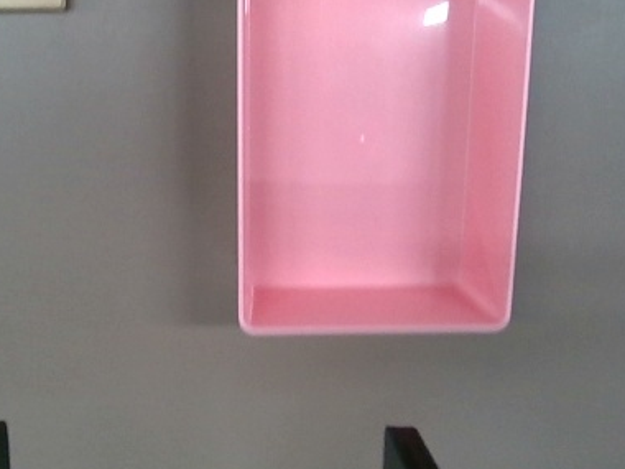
<question>Between point (46, 352) and point (584, 374), what's the distance? I need it in mm. Number only.</question>
<answer>568</answer>
<question>Depth reading at point (267, 428)? I need it in mm. Number only.</question>
<answer>687</answer>
<question>depth from camera for point (46, 352)
I need it in mm. Number only.</question>
<answer>641</answer>
<question>Determine the distance from point (267, 428) to point (333, 58). I need it in mm. Number only.</question>
<answer>390</answer>
<question>What's the distance from my viewpoint to point (117, 384)? I need it in mm. Number only.</question>
<answer>657</answer>
<question>Range to point (584, 374)? I need it in mm. Number only.</question>
<answer>715</answer>
<question>Estimate how far point (120, 63) lies from point (117, 384) in the physical scene. I need it in mm. Number only.</question>
<answer>329</answer>
<question>What's the distance from my viewpoint to point (333, 58)? I need it in mm. Number only.</question>
<answer>610</answer>
